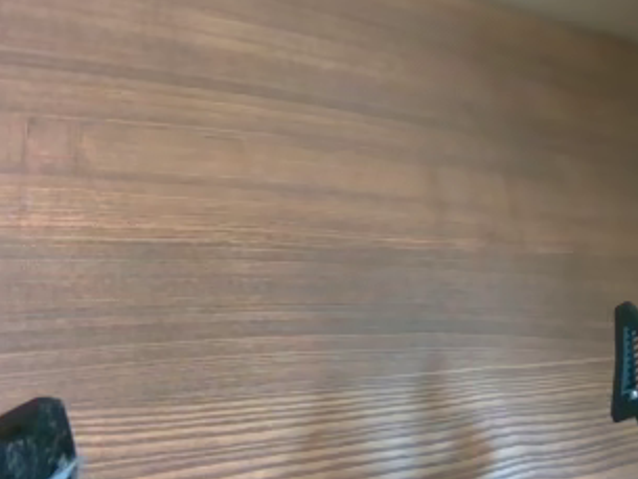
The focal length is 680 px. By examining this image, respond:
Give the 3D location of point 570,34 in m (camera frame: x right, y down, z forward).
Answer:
(0.369, -0.301, 0.945)

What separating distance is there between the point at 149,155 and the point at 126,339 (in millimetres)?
154

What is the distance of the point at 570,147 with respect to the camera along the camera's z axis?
0.822 metres

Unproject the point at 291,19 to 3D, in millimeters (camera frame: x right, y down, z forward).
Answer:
(-27, -229, 703)

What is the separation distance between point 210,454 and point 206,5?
415 millimetres

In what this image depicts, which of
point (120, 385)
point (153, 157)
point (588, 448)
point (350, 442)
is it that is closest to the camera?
point (120, 385)

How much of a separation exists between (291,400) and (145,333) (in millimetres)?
117

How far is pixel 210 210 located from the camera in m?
0.563

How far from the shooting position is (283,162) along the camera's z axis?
24.33 inches

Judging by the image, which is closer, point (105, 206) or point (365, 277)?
point (105, 206)

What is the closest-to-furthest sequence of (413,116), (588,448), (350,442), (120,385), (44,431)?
(44,431), (120,385), (350,442), (588,448), (413,116)

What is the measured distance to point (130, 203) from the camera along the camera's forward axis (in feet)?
1.760

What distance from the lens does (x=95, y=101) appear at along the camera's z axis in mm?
563

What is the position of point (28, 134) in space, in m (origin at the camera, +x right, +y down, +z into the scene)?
(-0.213, -0.078, 0.527)

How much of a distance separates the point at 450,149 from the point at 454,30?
194mm

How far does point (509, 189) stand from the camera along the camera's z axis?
0.734m

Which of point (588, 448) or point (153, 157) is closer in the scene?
point (153, 157)

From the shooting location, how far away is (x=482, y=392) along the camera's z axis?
0.598 meters

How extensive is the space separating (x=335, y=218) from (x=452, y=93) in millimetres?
257

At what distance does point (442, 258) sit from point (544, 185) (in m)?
0.202

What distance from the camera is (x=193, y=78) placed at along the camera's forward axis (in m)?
0.615

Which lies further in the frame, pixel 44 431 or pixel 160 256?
pixel 160 256

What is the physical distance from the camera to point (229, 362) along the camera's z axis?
0.514m
